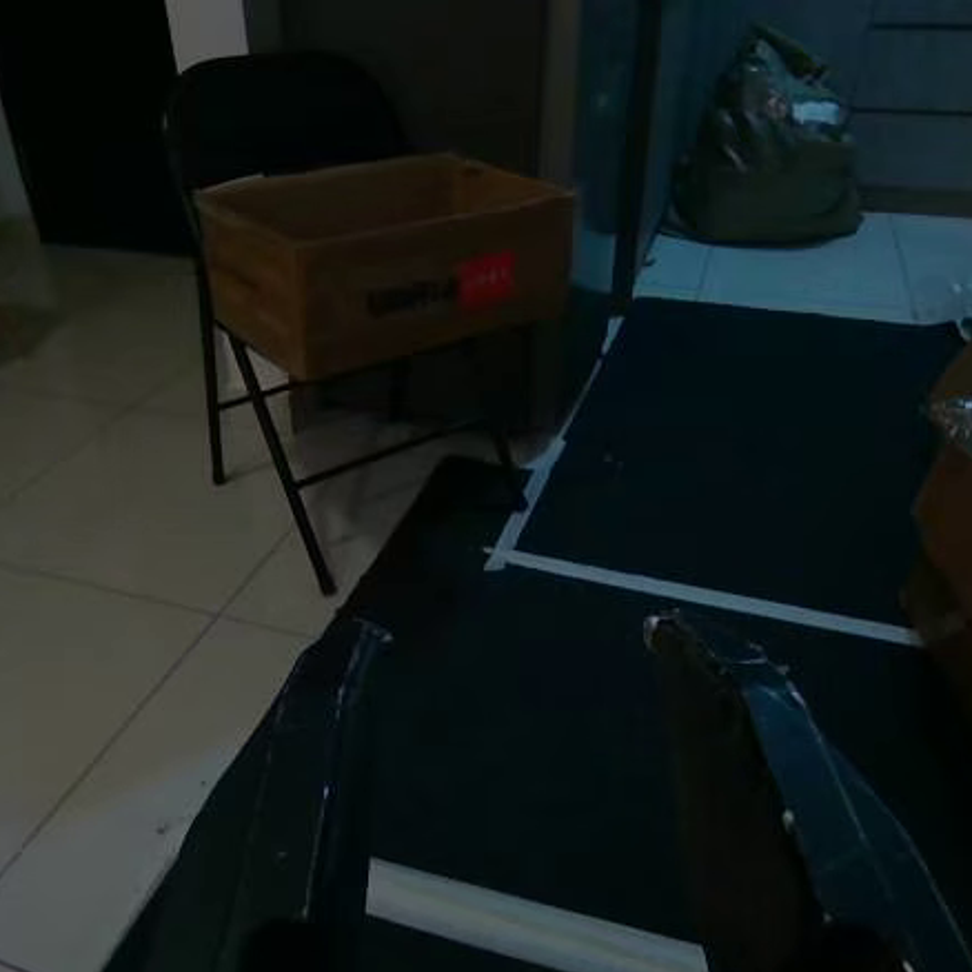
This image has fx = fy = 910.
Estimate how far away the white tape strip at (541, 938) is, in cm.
96.0
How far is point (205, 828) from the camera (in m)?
0.074
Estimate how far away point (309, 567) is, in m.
1.515
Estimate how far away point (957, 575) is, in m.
1.199
